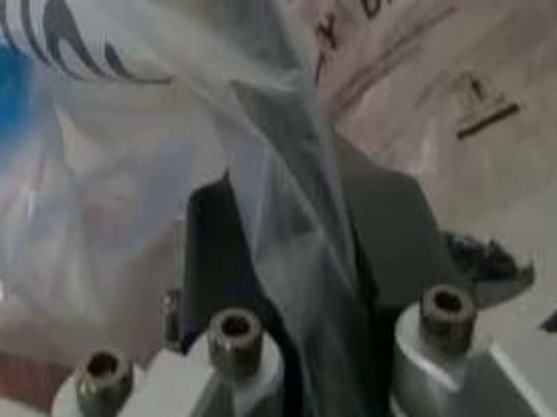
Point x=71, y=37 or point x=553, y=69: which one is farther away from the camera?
point x=553, y=69
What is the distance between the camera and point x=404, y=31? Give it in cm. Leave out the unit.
34.9
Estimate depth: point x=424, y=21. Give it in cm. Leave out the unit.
34.1
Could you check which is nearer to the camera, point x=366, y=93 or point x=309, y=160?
point x=309, y=160
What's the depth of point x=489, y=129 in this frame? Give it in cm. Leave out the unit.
35.7
